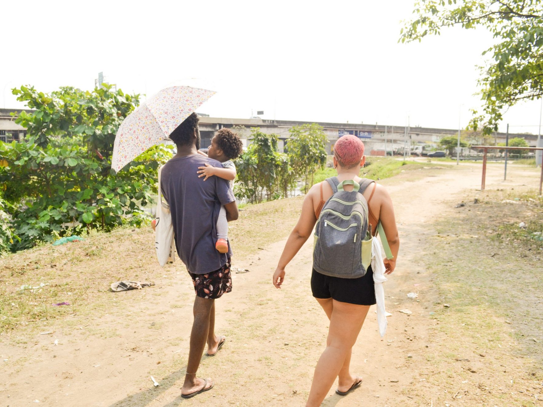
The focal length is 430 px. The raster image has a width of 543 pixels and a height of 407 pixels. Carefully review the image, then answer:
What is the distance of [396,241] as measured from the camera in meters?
2.56

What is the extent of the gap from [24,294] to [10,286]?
367mm

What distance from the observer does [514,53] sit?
25.2 ft

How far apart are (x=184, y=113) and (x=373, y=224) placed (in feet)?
4.35

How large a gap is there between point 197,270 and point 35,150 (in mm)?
6285

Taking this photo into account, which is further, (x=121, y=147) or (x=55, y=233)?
(x=55, y=233)

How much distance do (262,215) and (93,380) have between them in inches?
272

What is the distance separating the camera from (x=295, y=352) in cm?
355

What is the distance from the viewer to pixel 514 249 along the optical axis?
6487 mm

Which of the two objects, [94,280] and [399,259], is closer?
[94,280]

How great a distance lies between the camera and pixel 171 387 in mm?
2985

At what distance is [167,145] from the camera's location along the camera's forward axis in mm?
8830

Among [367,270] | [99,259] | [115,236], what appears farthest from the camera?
[115,236]

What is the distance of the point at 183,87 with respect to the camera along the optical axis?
284 centimetres

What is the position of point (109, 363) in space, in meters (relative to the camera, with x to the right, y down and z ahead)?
(-1.26, 1.24, 3.34)

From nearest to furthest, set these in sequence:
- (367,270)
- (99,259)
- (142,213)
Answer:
(367,270)
(99,259)
(142,213)

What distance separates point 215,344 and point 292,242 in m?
1.35

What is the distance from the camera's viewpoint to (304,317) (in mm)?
4299

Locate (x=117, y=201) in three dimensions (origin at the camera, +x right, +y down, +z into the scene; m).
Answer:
(-2.87, -0.04, 8.01)

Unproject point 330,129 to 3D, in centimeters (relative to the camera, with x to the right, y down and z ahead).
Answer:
(770, -978, 5726)

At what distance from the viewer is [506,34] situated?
788 cm

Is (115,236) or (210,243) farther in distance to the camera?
(115,236)

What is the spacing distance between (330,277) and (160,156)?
660cm
